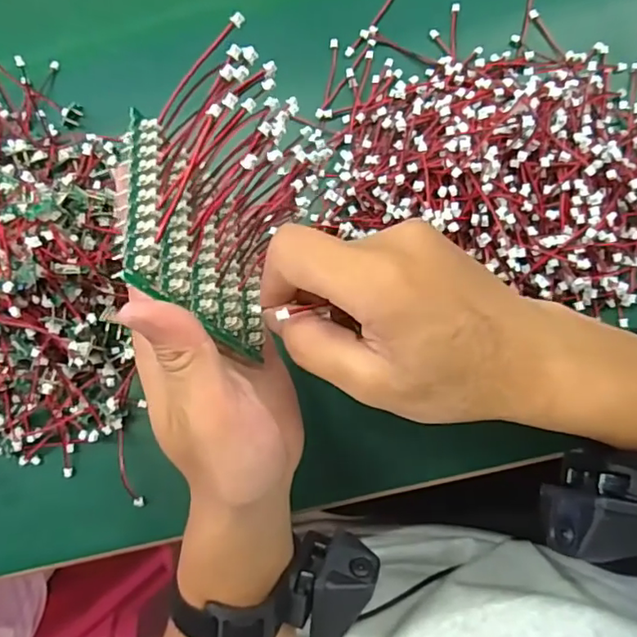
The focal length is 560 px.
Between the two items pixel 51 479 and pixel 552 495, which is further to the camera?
pixel 51 479

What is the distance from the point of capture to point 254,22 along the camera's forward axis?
13.59 inches

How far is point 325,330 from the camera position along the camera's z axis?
8.52 inches

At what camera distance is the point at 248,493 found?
0.23 metres

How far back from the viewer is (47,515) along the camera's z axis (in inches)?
13.87

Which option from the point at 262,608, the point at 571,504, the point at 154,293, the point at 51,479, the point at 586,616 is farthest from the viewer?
the point at 51,479

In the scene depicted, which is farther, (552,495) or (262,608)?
(262,608)

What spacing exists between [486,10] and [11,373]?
1.124ft

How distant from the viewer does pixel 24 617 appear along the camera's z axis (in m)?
0.59

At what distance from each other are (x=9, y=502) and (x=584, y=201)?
1.236 ft

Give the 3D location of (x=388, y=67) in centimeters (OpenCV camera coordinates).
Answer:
(4.1, -14.6, 32.4)

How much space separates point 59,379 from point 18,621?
397 millimetres

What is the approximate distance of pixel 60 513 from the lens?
34.9 cm

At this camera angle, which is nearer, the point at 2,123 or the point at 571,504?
the point at 571,504

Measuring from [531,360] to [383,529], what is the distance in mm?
288

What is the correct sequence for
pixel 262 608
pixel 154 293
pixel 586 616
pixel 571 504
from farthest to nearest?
1. pixel 586 616
2. pixel 262 608
3. pixel 571 504
4. pixel 154 293

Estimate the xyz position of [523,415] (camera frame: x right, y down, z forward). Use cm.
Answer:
(7.8, 3.7, 20.8)

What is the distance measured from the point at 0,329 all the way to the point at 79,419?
0.07 m

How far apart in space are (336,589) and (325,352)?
0.428 feet

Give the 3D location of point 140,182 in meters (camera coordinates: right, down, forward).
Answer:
(-0.066, -0.051, 0.213)

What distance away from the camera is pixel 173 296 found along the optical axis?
0.21m

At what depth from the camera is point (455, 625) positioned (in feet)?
1.14

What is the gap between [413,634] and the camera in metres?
0.35
